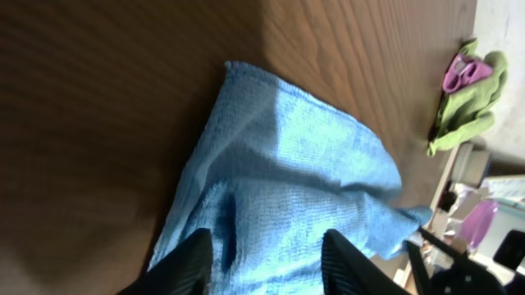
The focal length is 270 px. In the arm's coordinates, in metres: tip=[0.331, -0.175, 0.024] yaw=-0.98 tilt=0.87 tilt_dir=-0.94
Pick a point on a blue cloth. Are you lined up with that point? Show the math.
Blue cloth: at (290, 176)
Spot straight below the gripper: (214, 212)
Error right in the image ≈ 0.058 m
Error up in the image ≈ -0.010 m, ignoring height (the point only appears above the landing spot because of the viewpoint)
Image right, in the arm's axes = (cos(yaw), sin(yaw)) = (cos(-0.98), sin(-0.98)) = (0.557, -0.830)
Image up, in the arm's axes = (-sin(yaw), cos(yaw)) = (0.830, 0.557)
Move = error right · image right + error up · image up = 0.058 · (0.557, -0.830) + (-0.010) · (0.830, 0.557) = (0.024, -0.054) m
New position = tip + move = (0.331, -0.175) + (0.024, -0.054) = (0.355, -0.229) m
Distance to move = √(0.024² + (-0.054)²) = 0.059 m
Lined up (within 0.02 m)? 0.059 ≥ 0.02, so no
